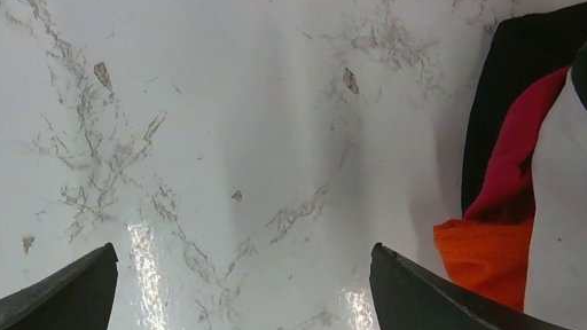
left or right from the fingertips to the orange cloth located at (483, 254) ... Right
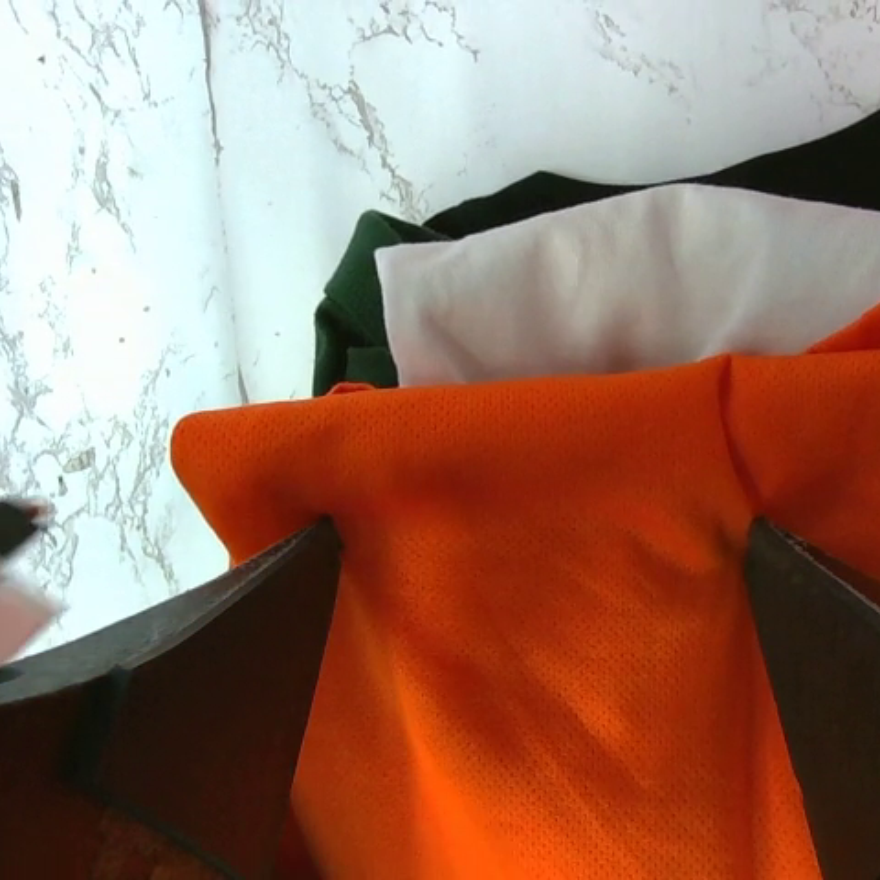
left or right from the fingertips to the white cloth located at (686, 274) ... Right
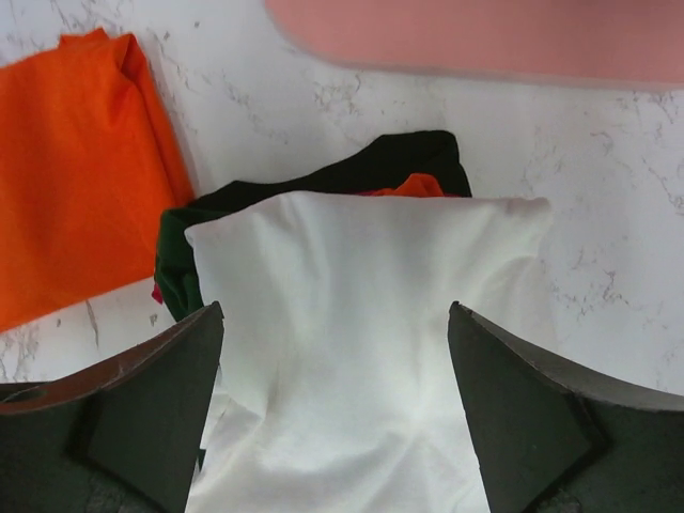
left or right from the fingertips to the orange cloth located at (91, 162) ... Left
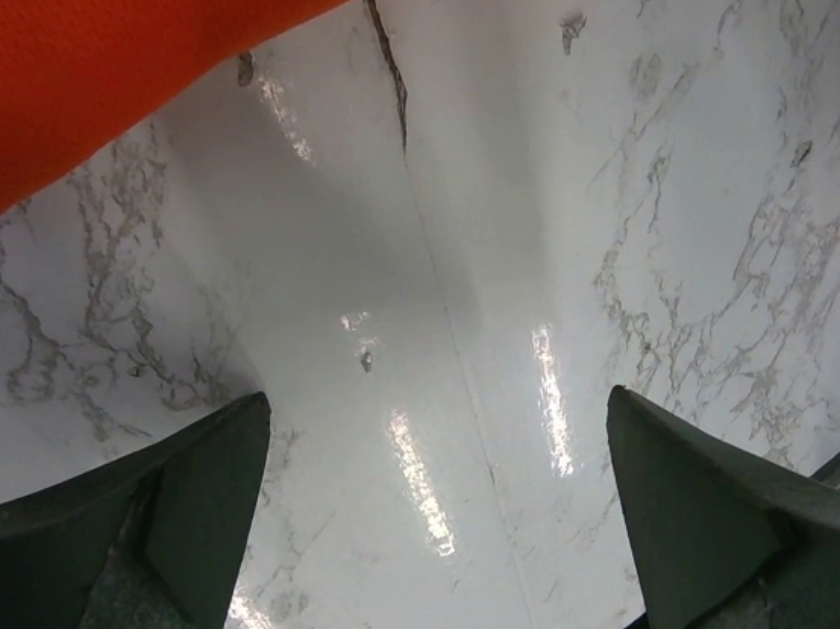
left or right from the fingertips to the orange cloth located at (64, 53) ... Left
